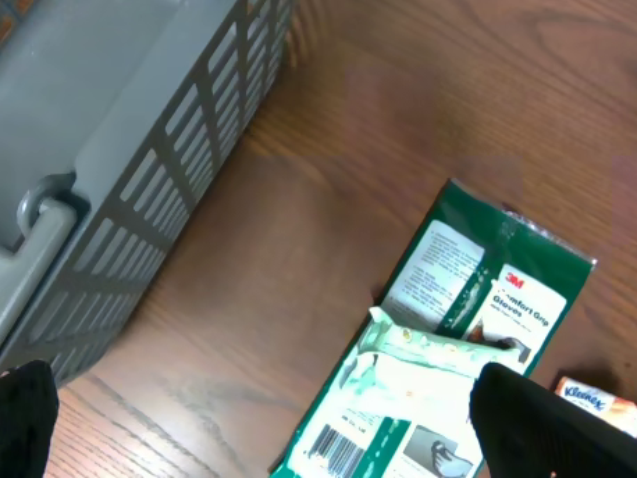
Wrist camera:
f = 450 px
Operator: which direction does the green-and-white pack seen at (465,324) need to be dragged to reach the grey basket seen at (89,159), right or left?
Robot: Left
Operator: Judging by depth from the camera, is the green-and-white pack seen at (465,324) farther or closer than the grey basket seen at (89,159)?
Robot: Farther
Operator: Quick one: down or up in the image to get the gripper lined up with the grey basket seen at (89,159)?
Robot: Up
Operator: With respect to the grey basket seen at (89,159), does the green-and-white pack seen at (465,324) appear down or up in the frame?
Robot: Down
